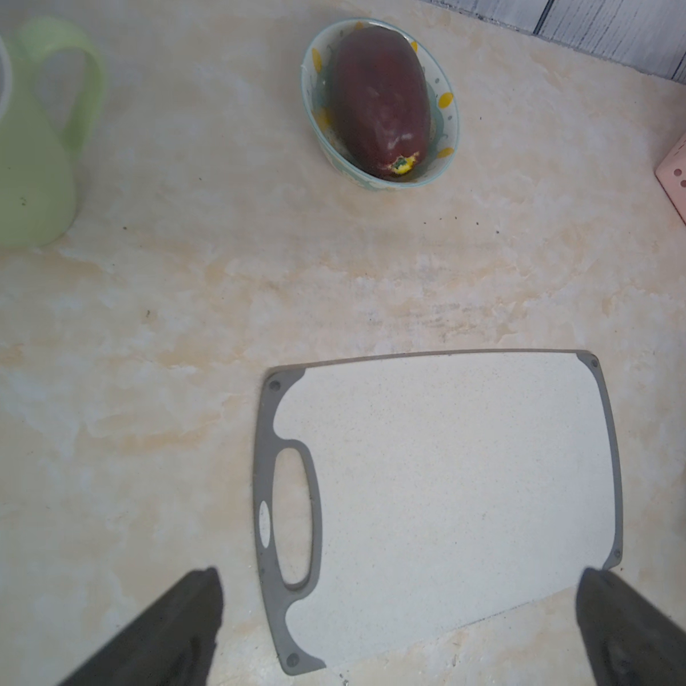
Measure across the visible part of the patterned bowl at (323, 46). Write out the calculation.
True size ≈ 11.2 cm
Opposite edges: (315, 131), (444, 75)
Apparent size = √((444 − 315)² + (131 − 75)²) = 141 px
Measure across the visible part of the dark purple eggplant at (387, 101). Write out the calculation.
True size ≈ 6.8 cm
Opposite edges: (330, 111), (427, 95)
Apparent size = √((427 − 330)² + (111 − 95)²) = 98 px
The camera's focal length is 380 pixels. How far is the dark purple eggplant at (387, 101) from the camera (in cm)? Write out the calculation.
Distance from the camera = focal length × true size ÷ apparent size = 380 × 6.8 ÷ 98 = 26.4 cm
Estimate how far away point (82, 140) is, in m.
0.23
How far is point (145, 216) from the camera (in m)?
0.26
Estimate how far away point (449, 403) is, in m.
0.33
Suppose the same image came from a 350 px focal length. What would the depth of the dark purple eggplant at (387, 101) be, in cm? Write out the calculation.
Distance from the camera = focal length × true size ÷ apparent size = 350 × 6.8 ÷ 98 = 24.3 cm
